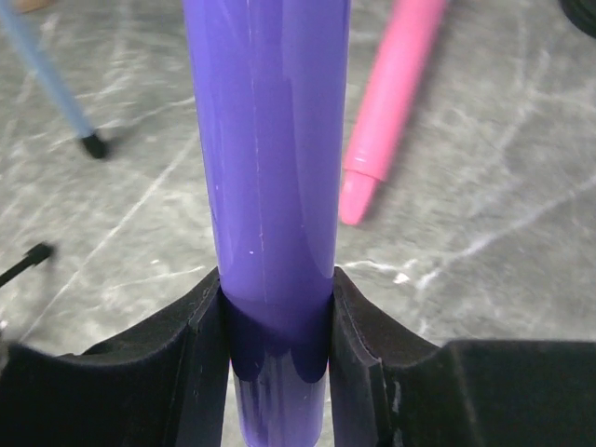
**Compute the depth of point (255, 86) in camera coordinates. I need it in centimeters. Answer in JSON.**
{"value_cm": 7.6}

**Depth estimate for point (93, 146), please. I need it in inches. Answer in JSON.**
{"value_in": 13.8}

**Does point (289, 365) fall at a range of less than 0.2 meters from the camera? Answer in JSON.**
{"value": true}

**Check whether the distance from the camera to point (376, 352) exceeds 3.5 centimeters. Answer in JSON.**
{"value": true}

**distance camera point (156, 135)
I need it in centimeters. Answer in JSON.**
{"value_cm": 35.4}

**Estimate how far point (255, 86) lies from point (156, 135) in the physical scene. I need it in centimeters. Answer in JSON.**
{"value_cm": 30.6}

